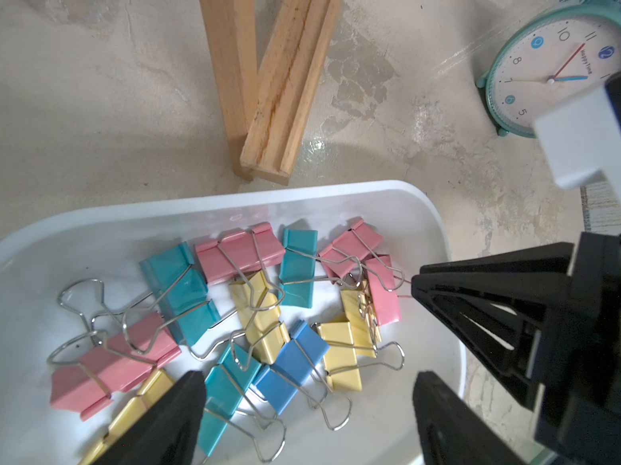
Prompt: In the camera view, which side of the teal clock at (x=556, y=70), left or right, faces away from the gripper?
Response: Right

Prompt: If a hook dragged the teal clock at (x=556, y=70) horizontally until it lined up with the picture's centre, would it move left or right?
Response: Left

